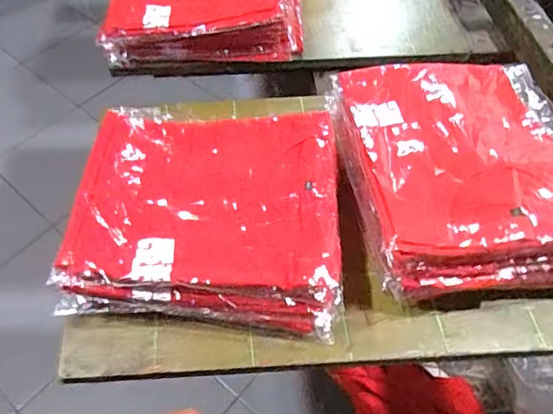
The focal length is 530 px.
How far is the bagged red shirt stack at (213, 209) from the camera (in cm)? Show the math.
Edge pixels: (52, 263), (342, 263)
Actual size ≈ 34.5 cm
Size in pixels = 342 - 52 = 290 px
Distance from the camera = focal length * actual size / size in pixels = 530 * 34.5 / 290 = 63.1 cm
